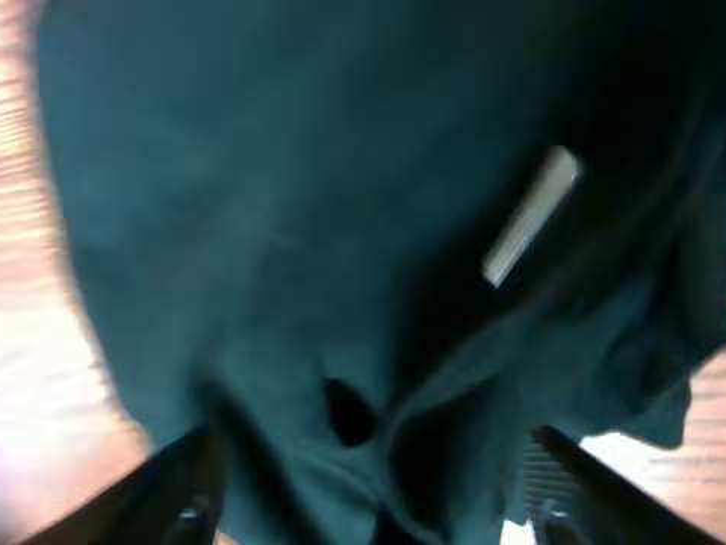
Prompt: What's the additional depth of the point at (142, 414) compared with the point at (180, 276)? Roughly is fine. Tell me briefly.
Response: Around 47 mm, I think.

Prompt: dist the point at (221, 291) to the small white tag at (530, 217)? Roughly is fine. Tell me briefly.
Response: Close to 120 mm.

Prompt: Which is further into the scene, the point at (221, 291) or the small white tag at (530, 217)? Tell me briefly.
Response: The point at (221, 291), I'd say.

Prompt: Find which of the point at (625, 485) and the point at (217, 483) lies farther from the camera. Answer in a sentence.
Response: The point at (217, 483) is more distant.

Prompt: Estimate how far from the lens the point at (542, 515) is. Roughly is fine. Answer in a sentence.
Response: The point at (542, 515) sits about 84 mm away.

Prompt: Find the depth of the point at (344, 24). Roughly is fine. Answer in a sentence.
Response: The camera is 137 mm from the point at (344, 24).

Prompt: The point at (344, 24) to the point at (142, 414), how far? Roughly is fine. Answer in a sentence.
Response: It comes to 206 mm.

